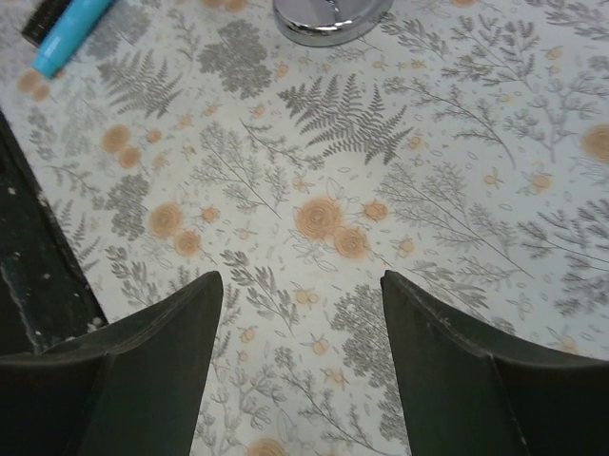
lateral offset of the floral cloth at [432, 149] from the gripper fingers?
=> 12.4 cm to the right.
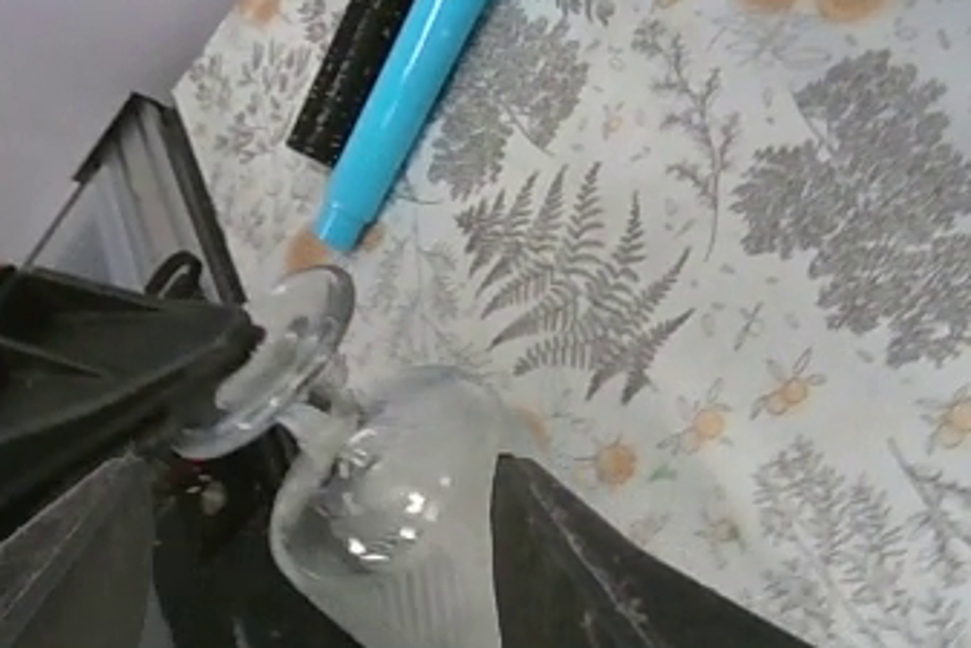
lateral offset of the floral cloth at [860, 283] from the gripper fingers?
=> 19.3 cm to the right.
